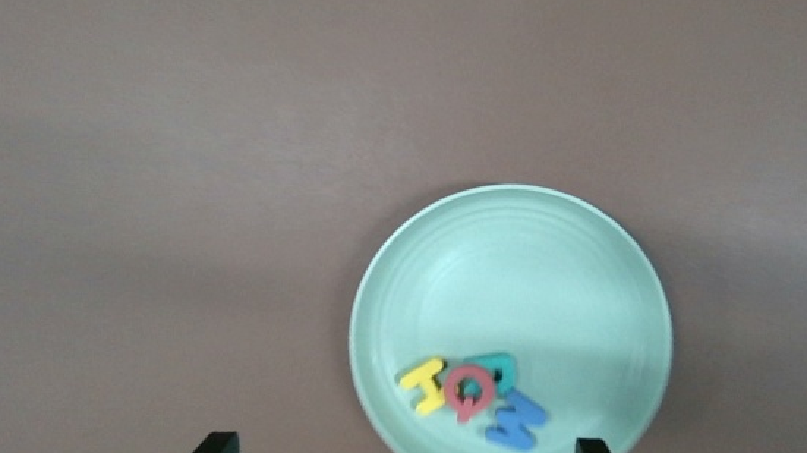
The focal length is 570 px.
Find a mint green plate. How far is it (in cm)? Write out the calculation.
Location: (525, 273)
Endpoints: (374, 424), (644, 257)
Span in pixels = √((644 − 374)² + (424 − 257)²) = 317 px
Physical span ≈ 19.8 cm
Distance = focal length × physical span ÷ span in pixels = 570 × 19.8 ÷ 317 = 35.6 cm
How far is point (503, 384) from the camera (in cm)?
37.1
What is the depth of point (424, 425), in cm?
37.9
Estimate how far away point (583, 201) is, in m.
0.368
